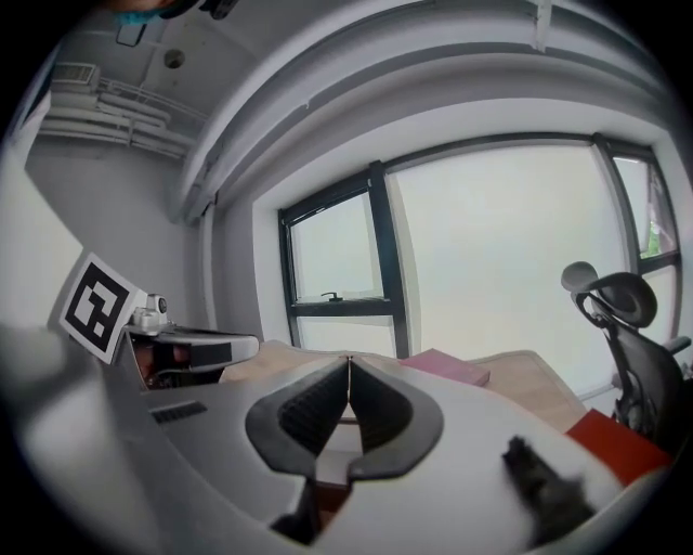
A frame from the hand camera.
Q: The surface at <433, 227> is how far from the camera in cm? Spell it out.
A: Eighty-six centimetres
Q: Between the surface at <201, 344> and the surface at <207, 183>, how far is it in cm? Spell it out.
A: One hundred fifty-six centimetres
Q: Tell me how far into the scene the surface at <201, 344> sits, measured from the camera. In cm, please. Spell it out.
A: Ten centimetres
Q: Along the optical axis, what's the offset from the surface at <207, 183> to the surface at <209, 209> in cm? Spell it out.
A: Thirty-three centimetres
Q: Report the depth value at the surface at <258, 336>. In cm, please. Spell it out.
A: One hundred thirteen centimetres
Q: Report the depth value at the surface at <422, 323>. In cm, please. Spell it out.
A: Ninety centimetres
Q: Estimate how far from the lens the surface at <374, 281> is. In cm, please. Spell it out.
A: One hundred five centimetres
